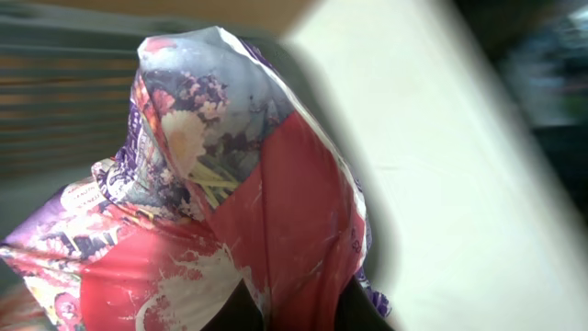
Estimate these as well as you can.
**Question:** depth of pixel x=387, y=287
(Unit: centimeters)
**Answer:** 67.8

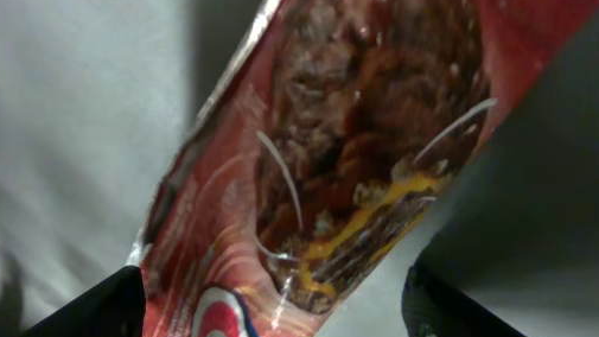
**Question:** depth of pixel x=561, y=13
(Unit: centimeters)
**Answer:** 5.7

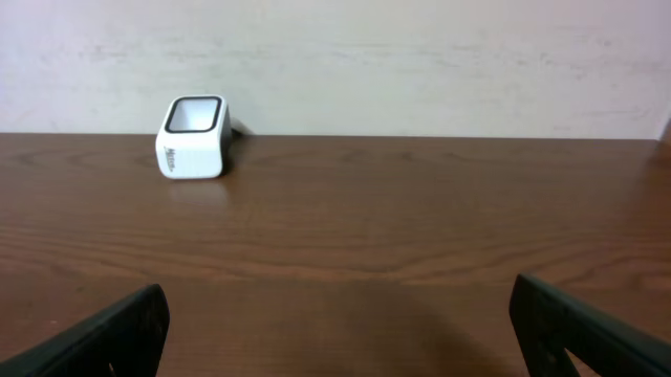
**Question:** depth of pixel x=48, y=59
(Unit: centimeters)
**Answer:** 56.8

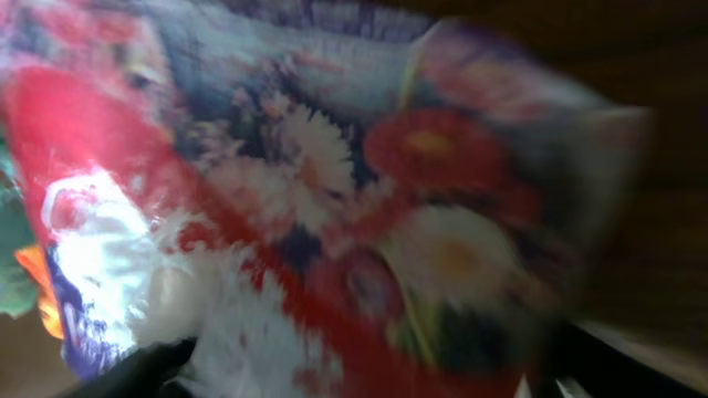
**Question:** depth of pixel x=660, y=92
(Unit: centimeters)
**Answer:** 7.3

